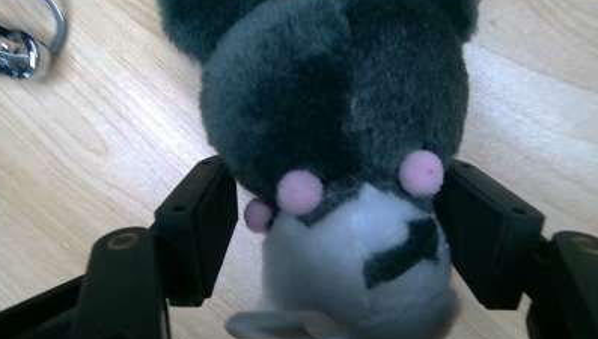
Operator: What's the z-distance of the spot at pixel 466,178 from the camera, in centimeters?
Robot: 8.1 centimeters
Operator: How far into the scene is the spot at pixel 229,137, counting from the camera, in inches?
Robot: 3.0 inches
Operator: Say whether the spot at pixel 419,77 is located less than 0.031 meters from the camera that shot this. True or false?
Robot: false
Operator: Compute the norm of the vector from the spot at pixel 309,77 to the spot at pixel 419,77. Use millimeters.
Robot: 24 millimeters
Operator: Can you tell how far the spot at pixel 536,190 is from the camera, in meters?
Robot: 0.110 meters
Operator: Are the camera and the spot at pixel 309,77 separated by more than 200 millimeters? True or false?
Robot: false
